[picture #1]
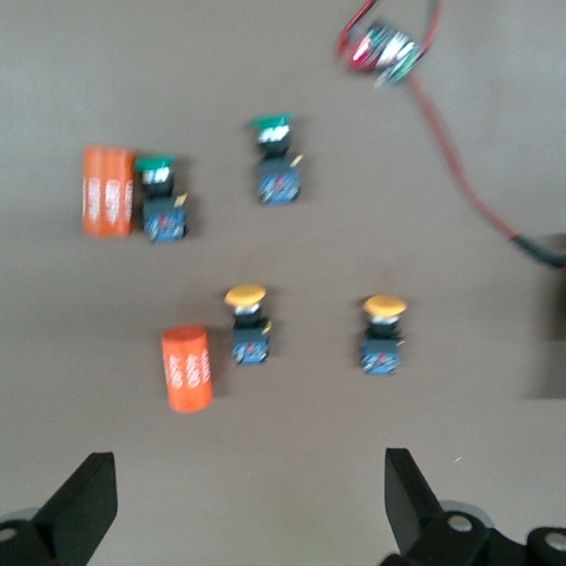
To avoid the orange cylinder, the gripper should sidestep right.
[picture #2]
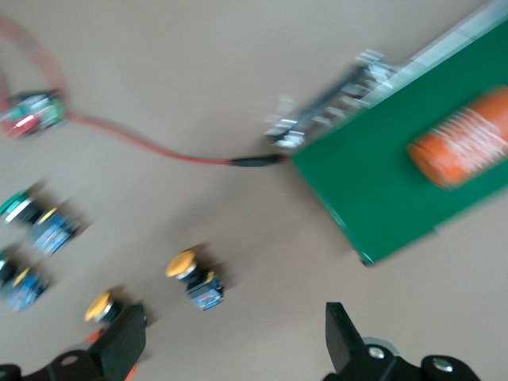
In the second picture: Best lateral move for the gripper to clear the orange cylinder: left.
